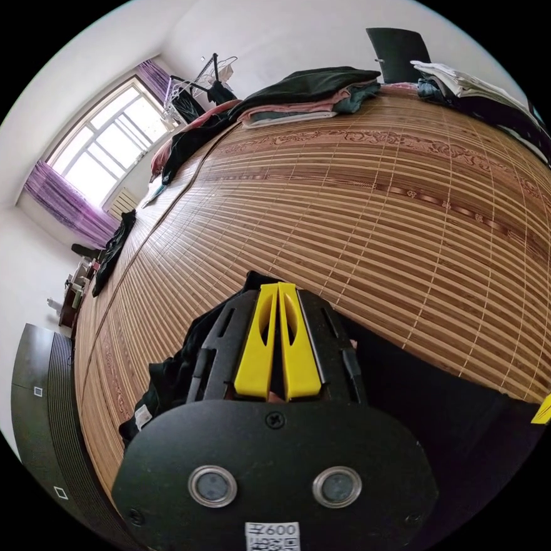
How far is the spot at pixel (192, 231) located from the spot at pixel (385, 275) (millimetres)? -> 412 millimetres.
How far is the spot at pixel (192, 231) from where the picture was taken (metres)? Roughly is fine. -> 0.40 metres.
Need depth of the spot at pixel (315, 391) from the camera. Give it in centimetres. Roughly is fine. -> 6 centimetres.
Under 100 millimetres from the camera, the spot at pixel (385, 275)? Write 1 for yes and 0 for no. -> 0
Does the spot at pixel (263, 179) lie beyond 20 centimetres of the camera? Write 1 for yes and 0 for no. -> 1
